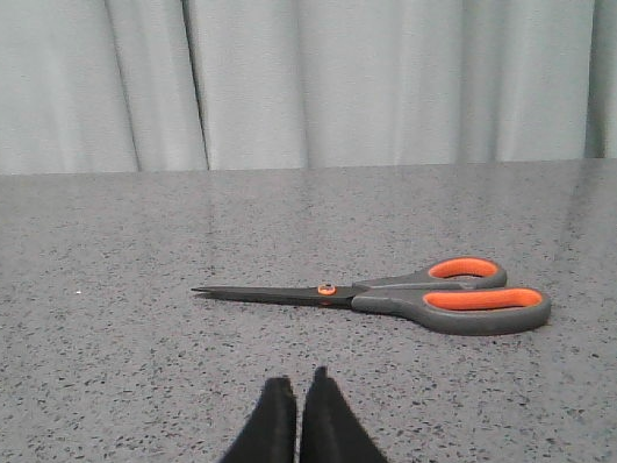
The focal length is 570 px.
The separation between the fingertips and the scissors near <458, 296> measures 9 in.
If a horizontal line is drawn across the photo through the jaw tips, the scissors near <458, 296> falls above it.
